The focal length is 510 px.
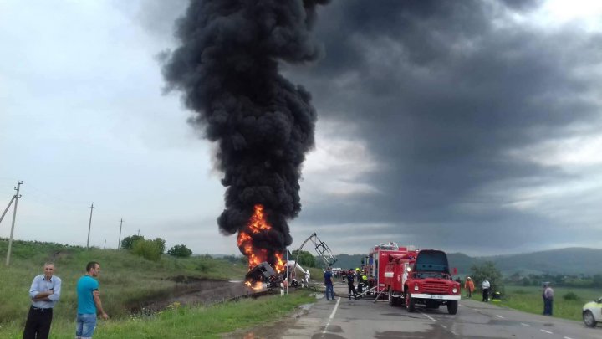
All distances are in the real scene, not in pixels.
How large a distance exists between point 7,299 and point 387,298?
18.8 m

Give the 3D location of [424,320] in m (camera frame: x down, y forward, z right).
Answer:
(5.26, 17.78, 4.31)

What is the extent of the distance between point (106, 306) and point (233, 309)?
9.93m

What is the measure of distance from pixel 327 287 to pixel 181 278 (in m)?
21.9

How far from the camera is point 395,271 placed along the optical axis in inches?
961

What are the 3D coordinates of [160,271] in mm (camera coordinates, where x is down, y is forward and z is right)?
(10454, 52125, -14438)

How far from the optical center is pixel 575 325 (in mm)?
19000

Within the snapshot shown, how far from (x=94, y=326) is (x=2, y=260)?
42.1m

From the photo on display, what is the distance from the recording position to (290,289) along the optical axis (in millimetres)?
31938

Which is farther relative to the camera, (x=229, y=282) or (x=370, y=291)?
(x=229, y=282)

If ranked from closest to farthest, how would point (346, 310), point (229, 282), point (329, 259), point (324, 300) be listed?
point (346, 310) → point (324, 300) → point (329, 259) → point (229, 282)

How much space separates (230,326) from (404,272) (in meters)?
11.2

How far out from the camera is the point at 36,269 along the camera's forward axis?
1518 inches

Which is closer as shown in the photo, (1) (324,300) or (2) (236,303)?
(2) (236,303)

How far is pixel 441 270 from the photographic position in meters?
22.1

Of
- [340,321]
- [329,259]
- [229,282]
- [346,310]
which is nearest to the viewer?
[340,321]

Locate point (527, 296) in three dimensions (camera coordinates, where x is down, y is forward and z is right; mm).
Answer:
(10924, 43719, 19441)

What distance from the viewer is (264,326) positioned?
1479 centimetres

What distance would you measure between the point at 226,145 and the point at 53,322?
21.4 m

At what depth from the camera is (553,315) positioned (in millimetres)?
24078

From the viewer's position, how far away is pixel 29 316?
8.21 meters

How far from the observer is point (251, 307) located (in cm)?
1853

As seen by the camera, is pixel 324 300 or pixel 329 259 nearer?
pixel 324 300
